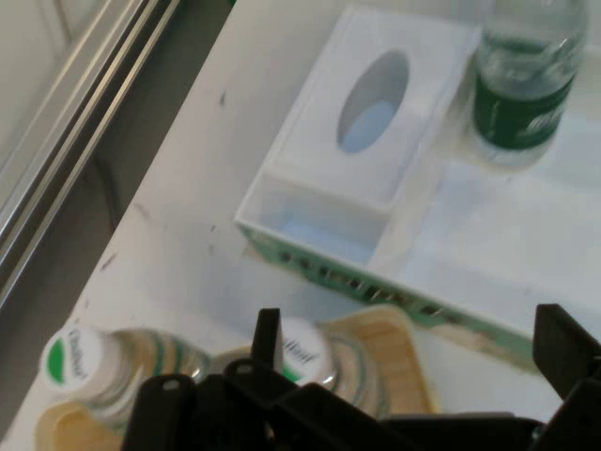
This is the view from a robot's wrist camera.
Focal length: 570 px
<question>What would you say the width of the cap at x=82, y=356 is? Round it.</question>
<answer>around 4 cm</answer>
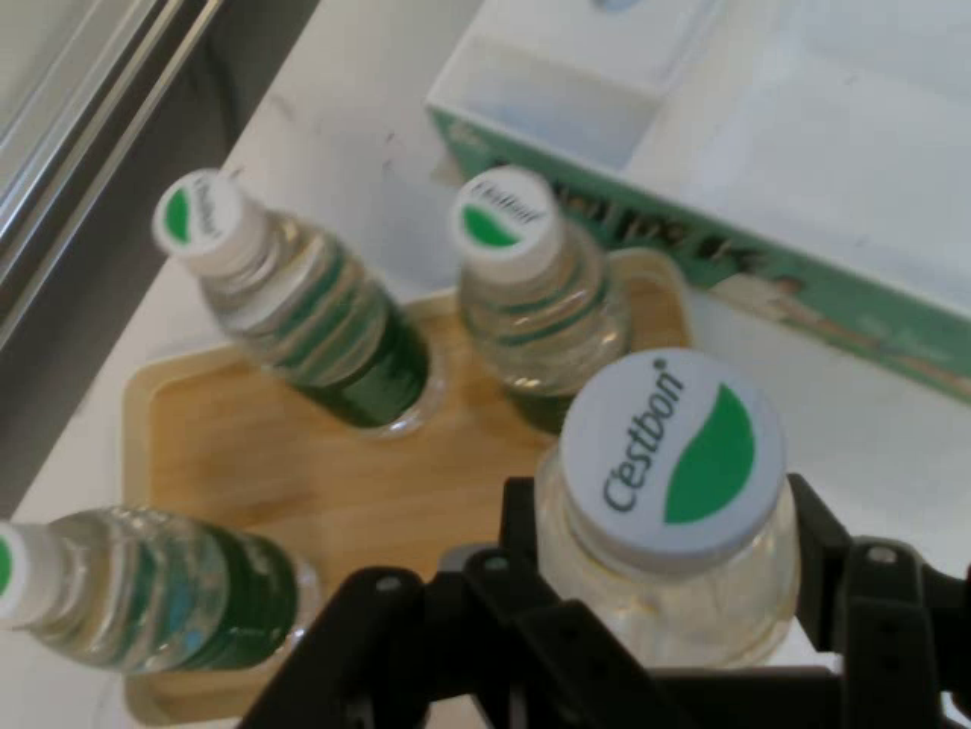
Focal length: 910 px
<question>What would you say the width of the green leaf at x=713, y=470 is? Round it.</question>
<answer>around 1 cm</answer>
